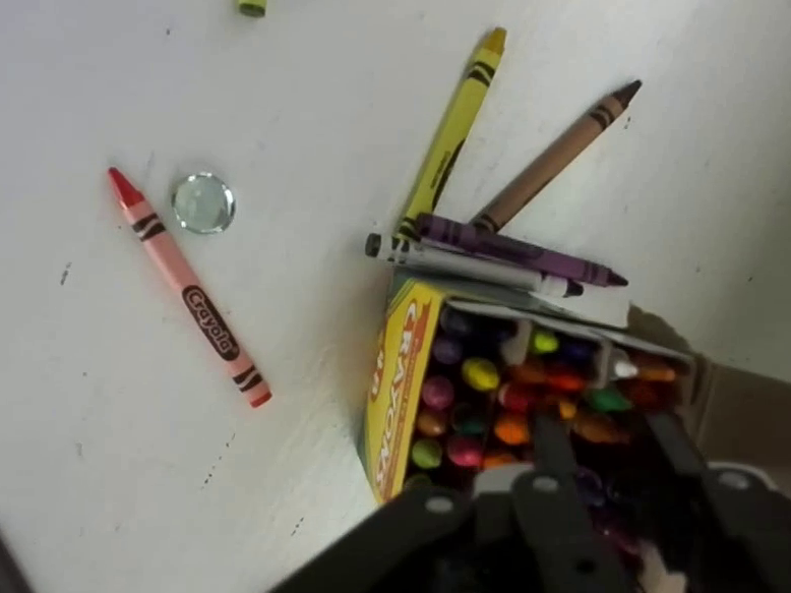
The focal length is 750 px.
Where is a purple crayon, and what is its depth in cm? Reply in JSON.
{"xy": [446, 232], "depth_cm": 25.6}
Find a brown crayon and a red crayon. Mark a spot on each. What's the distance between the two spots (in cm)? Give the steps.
Brown crayon: at (591, 125), depth ~ 27.6 cm
Red crayon: at (162, 247), depth ~ 24.6 cm
Offset across the image ~ 15.4 cm
Depth offset = 27.6 - 24.6 = 3.0 cm
Total distance = sqrt(offset across the image**2 + depth offset**2) = sqrt(15.4**2 + 3.0**2) = 15.7 cm
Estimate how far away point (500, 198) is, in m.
0.277
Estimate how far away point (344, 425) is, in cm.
28.0
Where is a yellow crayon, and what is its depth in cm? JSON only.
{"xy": [460, 115], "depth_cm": 26.2}
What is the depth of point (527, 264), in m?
0.276
